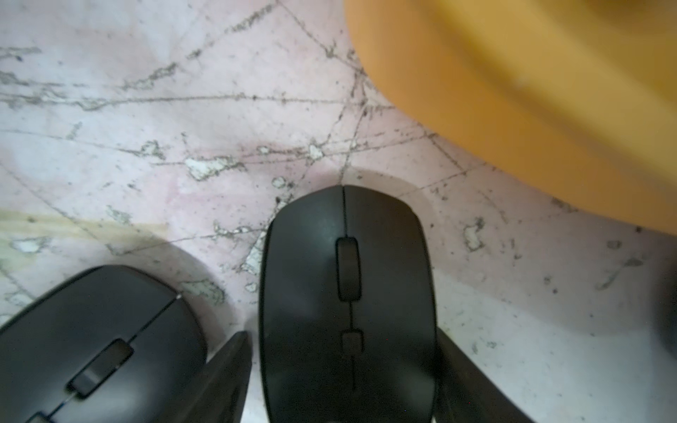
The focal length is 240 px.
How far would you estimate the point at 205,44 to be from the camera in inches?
3.27

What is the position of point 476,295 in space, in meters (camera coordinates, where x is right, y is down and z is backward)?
(0.061, 0.034, -0.101)

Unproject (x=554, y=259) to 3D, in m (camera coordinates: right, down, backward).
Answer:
(0.093, 0.020, -0.101)

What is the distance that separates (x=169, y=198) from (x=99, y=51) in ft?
0.168

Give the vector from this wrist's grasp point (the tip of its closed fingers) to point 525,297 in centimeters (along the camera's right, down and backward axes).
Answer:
(8.2, -1.5, -0.7)

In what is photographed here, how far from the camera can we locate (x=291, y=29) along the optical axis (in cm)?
8.4

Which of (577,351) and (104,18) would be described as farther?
(577,351)

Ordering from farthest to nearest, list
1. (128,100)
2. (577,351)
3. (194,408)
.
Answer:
(577,351)
(128,100)
(194,408)

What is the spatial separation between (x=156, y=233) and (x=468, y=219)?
0.123 m

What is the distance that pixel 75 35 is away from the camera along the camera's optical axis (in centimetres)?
8.1

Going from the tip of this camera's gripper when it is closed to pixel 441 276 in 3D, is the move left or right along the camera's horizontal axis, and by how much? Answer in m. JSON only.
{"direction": "right", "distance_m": 0.044}

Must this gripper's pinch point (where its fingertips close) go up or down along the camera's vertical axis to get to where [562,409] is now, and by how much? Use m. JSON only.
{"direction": "down", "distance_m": 0.037}

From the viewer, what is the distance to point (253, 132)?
3.45 inches

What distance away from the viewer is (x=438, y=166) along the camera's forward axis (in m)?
0.093

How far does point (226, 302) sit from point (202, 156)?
0.178 feet

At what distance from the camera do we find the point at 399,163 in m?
0.092

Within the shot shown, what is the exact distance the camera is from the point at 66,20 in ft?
0.262

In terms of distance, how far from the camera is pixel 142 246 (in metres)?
0.091

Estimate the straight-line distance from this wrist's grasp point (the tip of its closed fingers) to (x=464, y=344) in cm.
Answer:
5.7

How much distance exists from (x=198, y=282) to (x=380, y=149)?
0.283 ft

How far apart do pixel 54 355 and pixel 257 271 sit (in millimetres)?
60

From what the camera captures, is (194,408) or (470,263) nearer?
(194,408)

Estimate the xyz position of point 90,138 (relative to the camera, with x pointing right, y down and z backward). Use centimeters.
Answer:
(-8.8, -2.4, -8.5)

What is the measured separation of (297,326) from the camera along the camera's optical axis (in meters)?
0.075

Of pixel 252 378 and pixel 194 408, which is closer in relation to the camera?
pixel 194 408

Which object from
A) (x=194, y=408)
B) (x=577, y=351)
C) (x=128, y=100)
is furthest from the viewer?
(x=577, y=351)
